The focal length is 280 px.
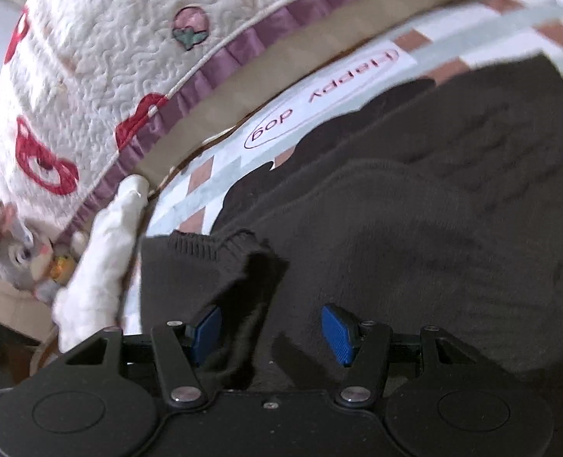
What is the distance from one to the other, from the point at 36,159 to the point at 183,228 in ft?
1.607

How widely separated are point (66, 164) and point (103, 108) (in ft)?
0.638

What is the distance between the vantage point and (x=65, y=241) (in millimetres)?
710

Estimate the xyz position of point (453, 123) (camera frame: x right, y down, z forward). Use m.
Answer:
(0.147, -0.091, 0.203)

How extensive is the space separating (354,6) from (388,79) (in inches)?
6.65

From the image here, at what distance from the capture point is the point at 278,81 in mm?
461

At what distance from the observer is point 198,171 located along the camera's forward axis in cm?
52.8

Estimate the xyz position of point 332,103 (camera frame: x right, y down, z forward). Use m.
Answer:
(0.069, -0.171, 0.364)

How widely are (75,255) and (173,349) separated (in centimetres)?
85.1

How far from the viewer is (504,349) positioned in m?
0.115

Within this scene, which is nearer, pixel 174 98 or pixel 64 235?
pixel 174 98

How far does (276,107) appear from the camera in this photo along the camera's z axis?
1.497ft

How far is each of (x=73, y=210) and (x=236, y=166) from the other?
569 millimetres

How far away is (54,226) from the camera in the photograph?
69.8 cm

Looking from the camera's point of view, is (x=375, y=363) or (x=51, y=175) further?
(x=51, y=175)

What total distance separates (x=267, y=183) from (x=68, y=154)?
50.3 cm

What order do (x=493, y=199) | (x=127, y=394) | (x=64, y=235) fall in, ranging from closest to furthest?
(x=127, y=394) < (x=493, y=199) < (x=64, y=235)

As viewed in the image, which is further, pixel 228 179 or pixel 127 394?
pixel 228 179

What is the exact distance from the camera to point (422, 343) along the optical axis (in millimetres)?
77

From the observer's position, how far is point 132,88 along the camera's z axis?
1.417ft

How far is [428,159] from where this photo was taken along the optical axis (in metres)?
0.202

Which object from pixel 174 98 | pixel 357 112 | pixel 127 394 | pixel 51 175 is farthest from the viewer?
pixel 51 175

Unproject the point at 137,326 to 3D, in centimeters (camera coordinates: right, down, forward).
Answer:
(-23.3, 15.7, 40.6)
